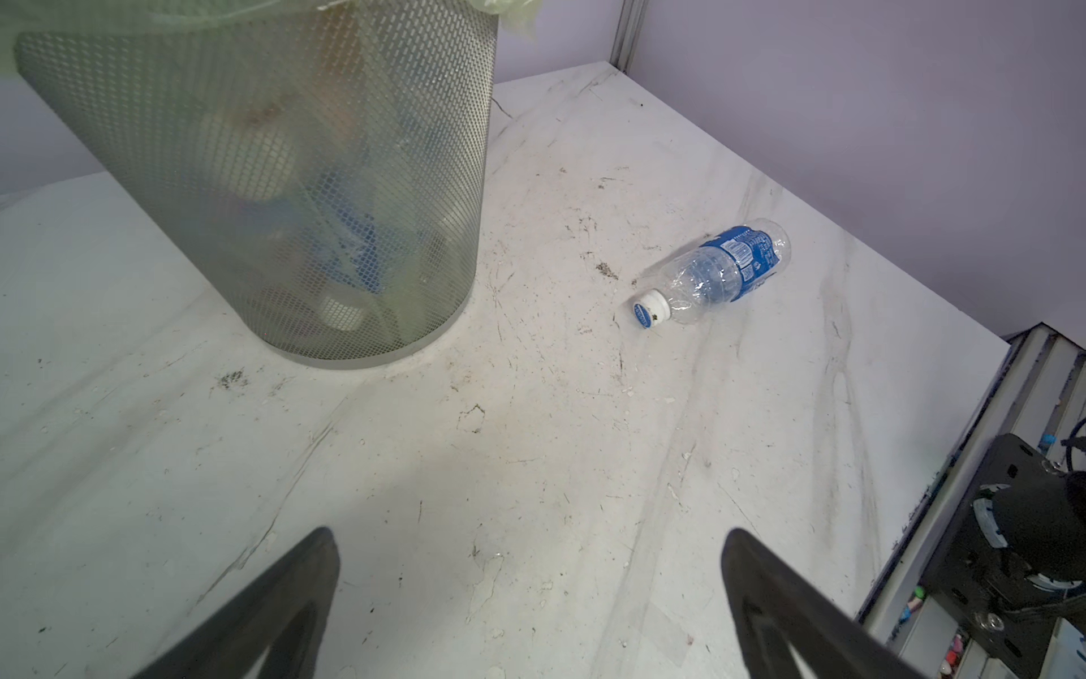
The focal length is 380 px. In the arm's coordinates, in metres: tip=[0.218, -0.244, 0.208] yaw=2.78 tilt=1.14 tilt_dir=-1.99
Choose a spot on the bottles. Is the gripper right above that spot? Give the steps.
Bottles: pixel (347, 248)
Going straight down, the gripper lands at: (499, 613)
Offset right in the picture ≈ -0.103 m
Offset up in the picture ≈ 0.158 m
Picture right, in the arm's axes = (cos(yaw), sin(yaw)) = (cos(2.78), sin(2.78)) = (-0.935, 0.354)
Picture up, in the arm's axes = (-sin(yaw), cos(yaw)) = (-0.354, -0.935)
Move = offset right * picture right + offset up * picture up = -0.103 * (-0.935, 0.354) + 0.158 * (-0.354, -0.935) = (0.040, -0.184) m
New position = tip + move = (0.218, -0.244) + (0.040, -0.184) = (0.258, -0.428) m
Distance to move = sqrt(0.040^2 + (-0.184)^2) = 0.188 m
Lined up (within 0.02 m)? 0.188 >= 0.02, so no
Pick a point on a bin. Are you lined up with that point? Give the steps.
Bin: pixel (328, 176)
Going straight down, the gripper lands at: (499, 613)
Offset right in the picture ≈ -0.099 m
Offset up in the picture ≈ 0.153 m
Picture right, in the arm's axes = (cos(yaw), sin(yaw)) = (cos(2.78), sin(2.78)) = (-0.935, 0.354)
Picture up, in the arm's axes = (-sin(yaw), cos(yaw)) = (-0.354, -0.935)
Move = offset right * picture right + offset up * picture up = -0.099 * (-0.935, 0.354) + 0.153 * (-0.354, -0.935) = (0.038, -0.178) m
New position = tip + move = (0.218, -0.244) + (0.038, -0.178) = (0.256, -0.422) m
Distance to move = sqrt(0.038^2 + (-0.178)^2) = 0.182 m
Lined up (within 0.02 m)? 0.182 >= 0.02, so no
